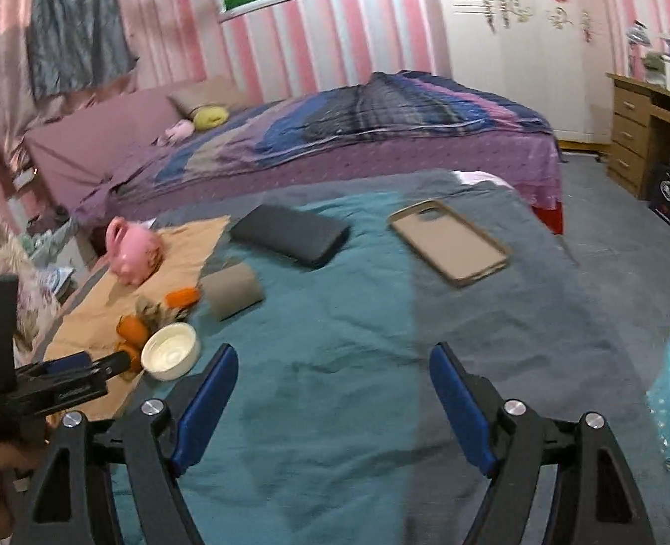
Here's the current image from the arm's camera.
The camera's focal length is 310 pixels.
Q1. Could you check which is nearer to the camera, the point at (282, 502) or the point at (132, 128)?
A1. the point at (282, 502)

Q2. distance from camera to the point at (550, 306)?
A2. 20.8cm

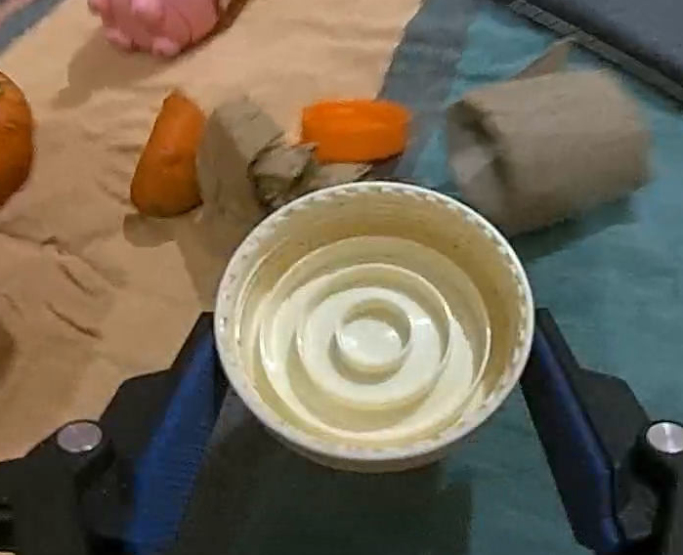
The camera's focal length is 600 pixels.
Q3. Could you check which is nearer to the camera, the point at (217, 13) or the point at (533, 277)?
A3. the point at (533, 277)

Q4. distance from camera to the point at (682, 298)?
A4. 16.2cm

